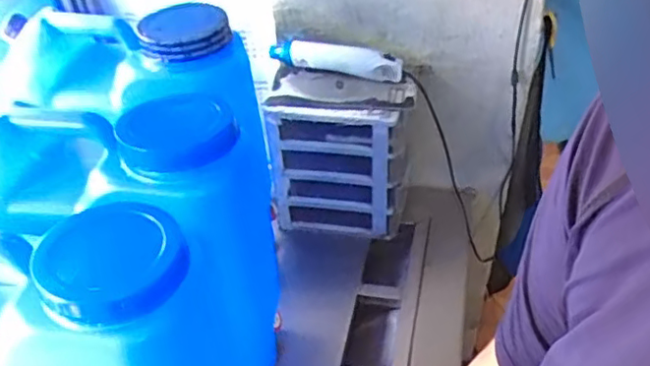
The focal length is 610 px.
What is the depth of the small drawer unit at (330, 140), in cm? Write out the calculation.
Edges: (338, 74), (338, 233)
Physical size ≈ 27.7 cm
Apparent size = 233 - 74 = 159 px
Distance from the camera = focal length · physical size / apparent size = 610 · 27.7 / 159 = 106.3 cm
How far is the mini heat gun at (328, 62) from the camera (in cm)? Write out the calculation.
Edges: (270, 47), (403, 71)
Physical size ≈ 22.6 cm
Apparent size = √((403 - 270)² + (71 - 47)²) = 135 px
Distance from the camera = focal length · physical size / apparent size = 610 · 22.6 / 135 = 102.1 cm
